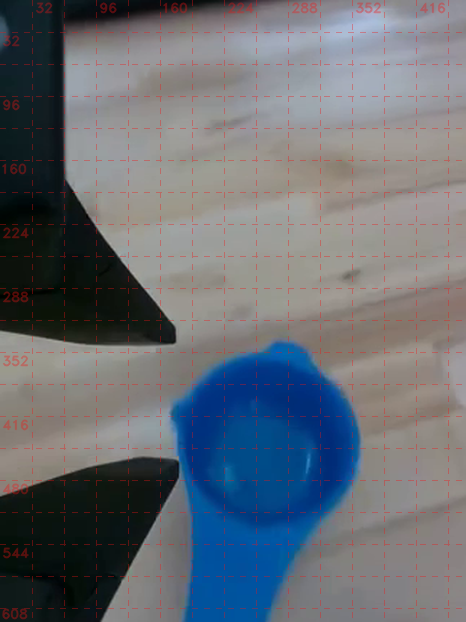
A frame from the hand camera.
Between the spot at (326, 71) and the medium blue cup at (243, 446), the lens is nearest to the medium blue cup at (243, 446).
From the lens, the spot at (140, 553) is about 0.219 meters away.
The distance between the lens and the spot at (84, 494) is 0.081 meters.
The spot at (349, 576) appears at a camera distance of 0.215 meters.
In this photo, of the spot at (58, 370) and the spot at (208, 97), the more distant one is the spot at (208, 97).
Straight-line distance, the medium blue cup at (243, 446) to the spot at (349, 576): 0.082 meters.
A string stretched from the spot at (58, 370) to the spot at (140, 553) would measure 0.111 meters.
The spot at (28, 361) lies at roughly 0.268 meters from the camera.
